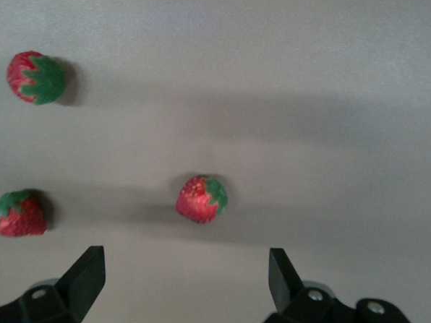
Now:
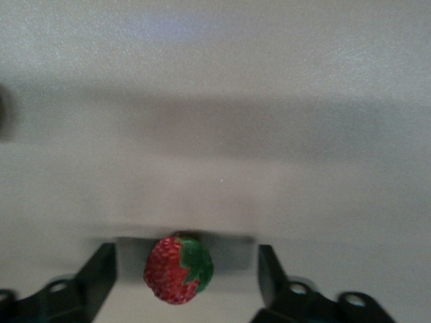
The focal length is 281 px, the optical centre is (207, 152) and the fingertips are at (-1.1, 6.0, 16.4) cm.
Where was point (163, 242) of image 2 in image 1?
[191, 179]
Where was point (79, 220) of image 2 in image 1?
[129, 169]
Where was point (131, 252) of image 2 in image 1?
[168, 190]
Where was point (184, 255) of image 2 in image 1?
[207, 187]
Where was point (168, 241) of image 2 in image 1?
[195, 179]
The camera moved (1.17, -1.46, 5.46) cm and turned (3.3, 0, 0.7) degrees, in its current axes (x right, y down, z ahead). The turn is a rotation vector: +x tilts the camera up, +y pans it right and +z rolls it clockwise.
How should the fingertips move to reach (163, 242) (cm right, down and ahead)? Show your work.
In image 1: (191, 179)
Lens distortion: small
With the camera's turn undone = (191, 179) rotated by (-3.3, 0, -0.7) degrees = (191, 196)
Disparity in y = 196 - 242 = -46 px
Pixels from centre = 196 - 152 = 44 px
Depth = (focal length * move down - pixels from centre * move ahead) / disparity = (281 * (-1.46) - 44 * 5.46) / (-46) = (-410.26 - 240.24) / (-46) = -650.5 / (-46) = 14.1 cm
Right of the camera = (x - centre x) * depth / focal length = (163 - 207) * 14.1 / 281 = -2.2 cm
Down from the camera = (y - centre y) * depth / focal length = (242 - 152) * 14.1 / 281 = 4.5 cm
Offset = (right, down, depth) - fingertips = (-2.2, 4.5, 14.1) - (-1.1, 6.0, 16.4) = (-1.1, -1.5, -2.3) cm
Is that point where the fingertips would close? maybe
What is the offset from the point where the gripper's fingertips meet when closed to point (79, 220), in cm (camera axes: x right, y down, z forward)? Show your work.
In image 1: (129, 169)
Lens distortion: small
With the camera's turn undone = (129, 169) rotated by (-3.3, 0, -0.7) degrees = (129, 186)
Disparity in x = 129 - 79 = 50 px
Pixels from centre = 129 - 207 = -78 px
Depth = (focal length * move right - pixels from centre * move ahead) / disparity = (281 * 1.17 - (-78) * 5.46) / 50 = (328.77 - (-425.88)) / 50 = 754.65 / 50 = 15.1 cm
Right of the camera = (x - centre x) * depth / focal length = (79 - 207) * 15.1 / 281 = -6.9 cm
Down from the camera = (y - centre y) * depth / focal length = (220 - 152) * 15.1 / 281 = 3.7 cm
Offset = (right, down, depth) - fingertips = (-6.9, 3.7, 15.1) - (-1.1, 6.0, 16.4) = (-5.8, -2.3, -1.3) cm
Is that point where the fingertips would close? no
